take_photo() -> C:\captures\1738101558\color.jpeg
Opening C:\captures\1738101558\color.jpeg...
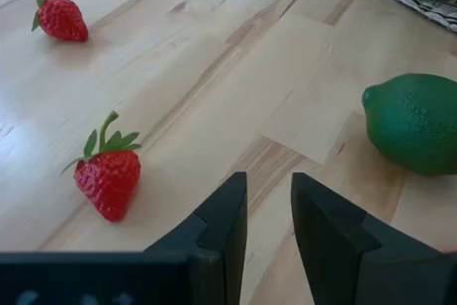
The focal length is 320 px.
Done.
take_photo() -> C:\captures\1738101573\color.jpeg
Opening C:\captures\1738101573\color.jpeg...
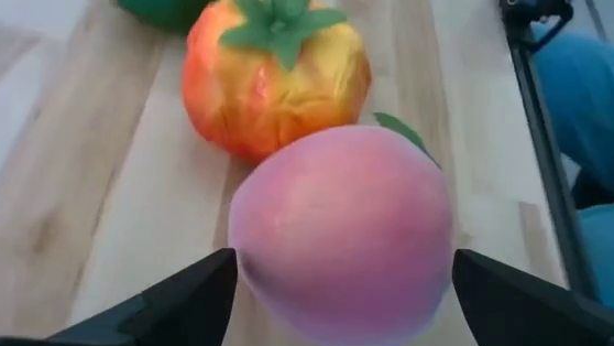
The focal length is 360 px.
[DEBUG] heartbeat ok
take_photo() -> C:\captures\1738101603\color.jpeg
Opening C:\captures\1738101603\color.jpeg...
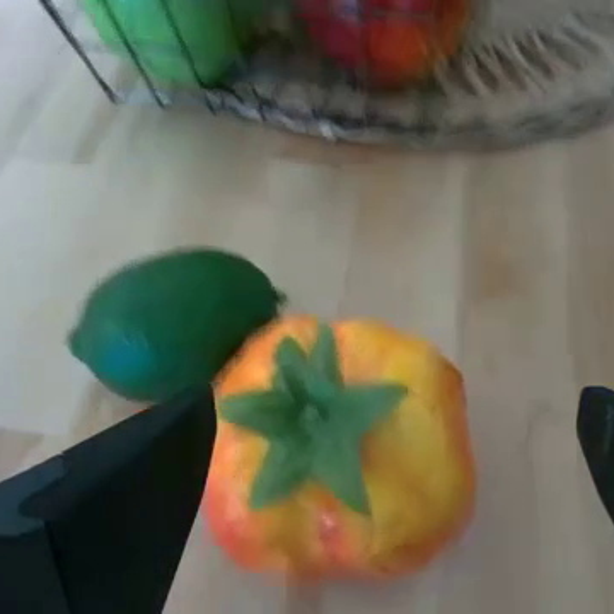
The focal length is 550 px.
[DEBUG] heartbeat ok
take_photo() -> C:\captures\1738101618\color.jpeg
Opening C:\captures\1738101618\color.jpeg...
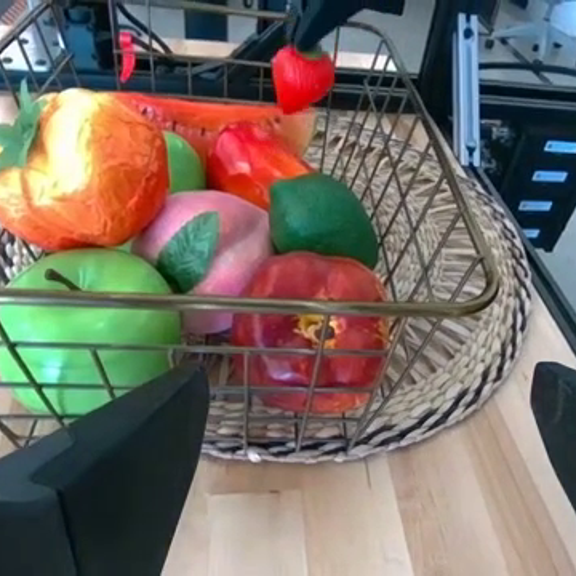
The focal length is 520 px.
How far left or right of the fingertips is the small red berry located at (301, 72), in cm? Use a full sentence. For the fingers to line up with the small red berry located at (301, 72), the hand should shift 2.6 centimetres left.
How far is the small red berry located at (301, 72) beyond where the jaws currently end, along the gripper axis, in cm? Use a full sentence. The approach-axis offset between the TCP and the small red berry located at (301, 72) is 24.8 centimetres.
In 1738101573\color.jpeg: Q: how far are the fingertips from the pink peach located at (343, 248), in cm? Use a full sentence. Measured from the fingertips, the pink peach located at (343, 248) is 1.5 centimetres away.
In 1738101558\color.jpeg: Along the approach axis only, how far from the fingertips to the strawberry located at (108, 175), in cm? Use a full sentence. The remaining forward travel before the fingers are even with the strawberry located at (108, 175) is 4.0 centimetres.
